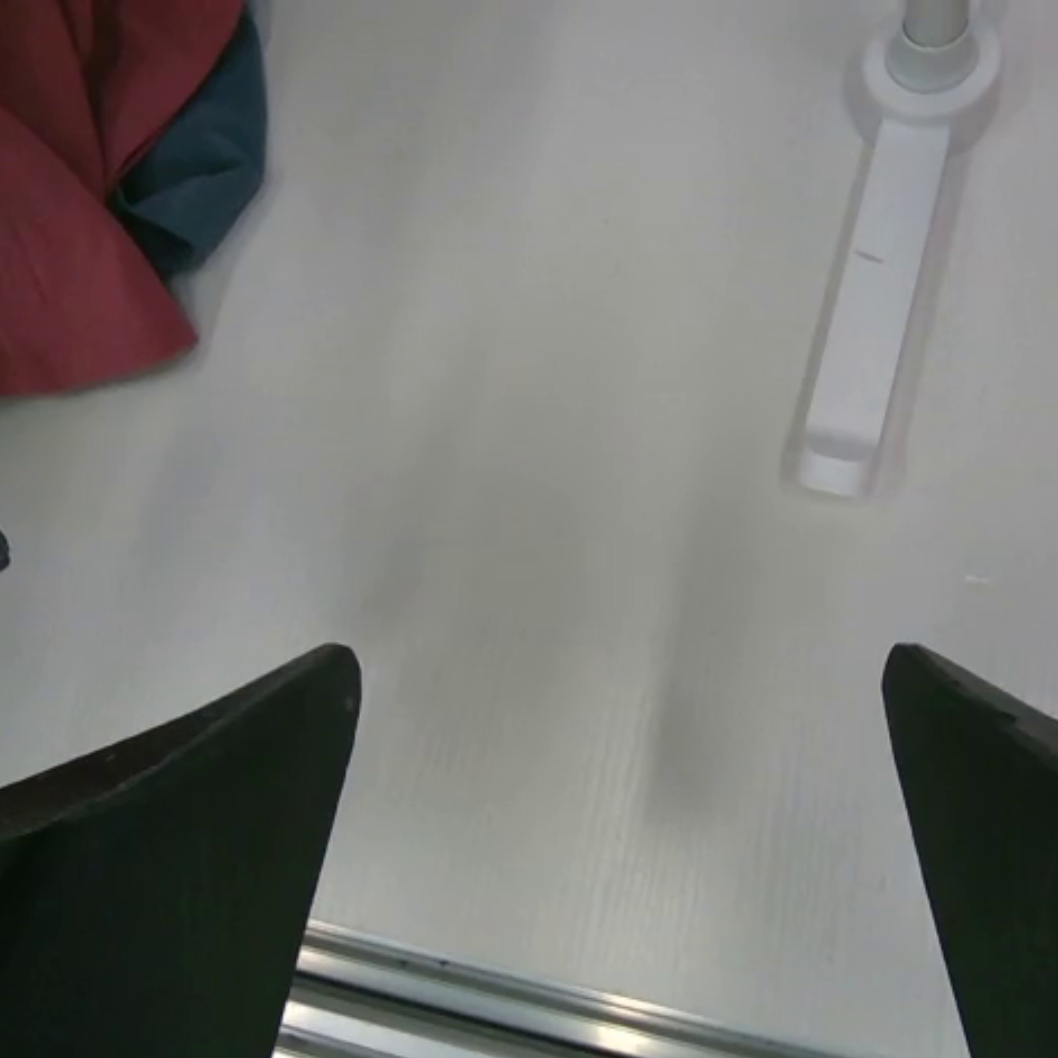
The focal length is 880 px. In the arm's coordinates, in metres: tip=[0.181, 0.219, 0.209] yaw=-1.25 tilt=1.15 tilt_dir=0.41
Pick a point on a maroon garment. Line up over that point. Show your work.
Maroon garment: at (46, 90)
Spot straight below the gripper: (720, 733)
Offset right in the picture ≈ -0.270 m
Offset up in the picture ≈ 0.259 m
Picture right, in the arm's axes = (cos(yaw), sin(yaw)) = (cos(-1.25), sin(-1.25)) = (0.315, -0.949)
Picture up, in the arm's axes = (-sin(yaw), cos(yaw)) = (0.949, 0.315)
Move = offset right * picture right + offset up * picture up = -0.270 * (0.315, -0.949) + 0.259 * (0.949, 0.315) = (0.161, 0.338) m
Target = tip + move = (0.181, 0.219) + (0.161, 0.338) = (0.342, 0.557) m
Distance to move = sqrt(0.161^2 + 0.338^2) = 0.374 m
Lined up before moving (within 0.02 m)? 0.374 >= 0.02, so no
